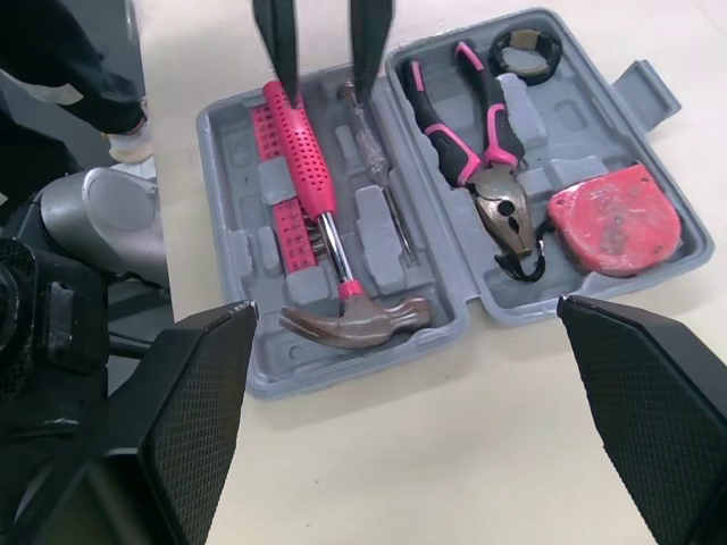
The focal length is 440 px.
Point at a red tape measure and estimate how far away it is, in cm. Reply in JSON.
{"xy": [612, 221], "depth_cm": 22.2}
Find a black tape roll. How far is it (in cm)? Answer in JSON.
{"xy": [525, 51], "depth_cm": 28.8}
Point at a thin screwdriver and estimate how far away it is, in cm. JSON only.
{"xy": [376, 170], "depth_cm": 25.7}
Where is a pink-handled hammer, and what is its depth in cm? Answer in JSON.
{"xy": [314, 170], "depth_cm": 25.0}
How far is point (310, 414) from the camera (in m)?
0.22
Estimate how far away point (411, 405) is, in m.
0.21
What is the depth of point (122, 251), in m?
0.37
